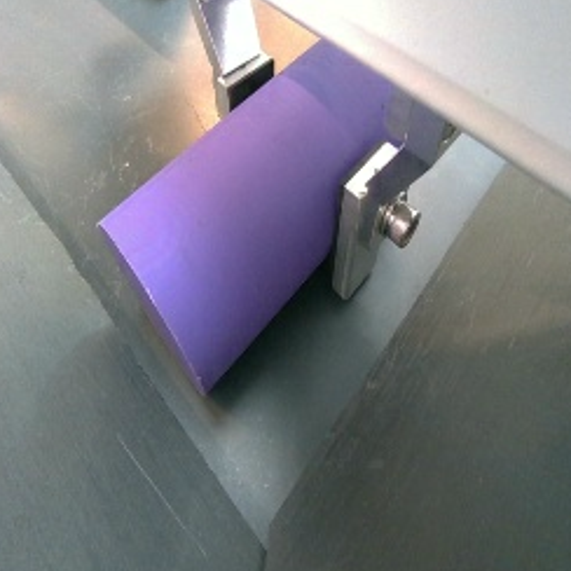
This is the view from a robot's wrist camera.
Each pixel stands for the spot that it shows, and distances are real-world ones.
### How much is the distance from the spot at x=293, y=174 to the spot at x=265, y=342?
4.7 centimetres

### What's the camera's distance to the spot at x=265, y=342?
13.3 centimetres

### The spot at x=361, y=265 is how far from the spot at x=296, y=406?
4.4 centimetres

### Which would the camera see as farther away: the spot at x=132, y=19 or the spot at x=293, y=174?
the spot at x=132, y=19

